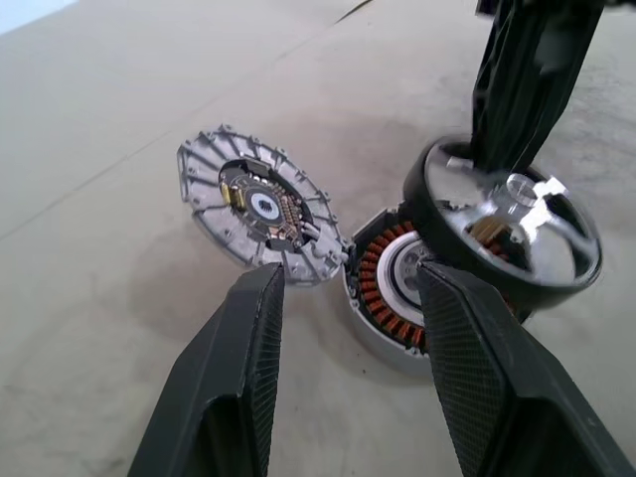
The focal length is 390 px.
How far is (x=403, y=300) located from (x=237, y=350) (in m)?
0.114

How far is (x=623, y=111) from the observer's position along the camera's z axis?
0.298 meters

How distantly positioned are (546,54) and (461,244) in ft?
0.254

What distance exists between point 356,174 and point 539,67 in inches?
4.99

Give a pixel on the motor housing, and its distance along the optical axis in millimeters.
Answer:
(385, 288), 169 millimeters

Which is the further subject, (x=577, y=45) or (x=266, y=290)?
(x=577, y=45)

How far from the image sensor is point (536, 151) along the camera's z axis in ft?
0.515

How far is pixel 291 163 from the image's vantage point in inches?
7.05

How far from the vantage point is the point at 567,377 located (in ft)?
0.204

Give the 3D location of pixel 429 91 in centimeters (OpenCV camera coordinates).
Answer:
(9.2, -12.1, 31.8)

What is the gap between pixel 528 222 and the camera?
0.146m

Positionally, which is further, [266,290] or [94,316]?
[94,316]

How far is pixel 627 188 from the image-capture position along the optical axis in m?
0.247

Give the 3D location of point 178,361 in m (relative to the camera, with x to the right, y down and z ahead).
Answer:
(-0.024, 0.021, 0.067)

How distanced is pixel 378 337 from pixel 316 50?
309 mm

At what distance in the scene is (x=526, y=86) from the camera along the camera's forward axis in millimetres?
144

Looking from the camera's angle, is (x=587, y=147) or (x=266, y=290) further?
(x=587, y=147)

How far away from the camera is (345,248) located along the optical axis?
0.574 feet
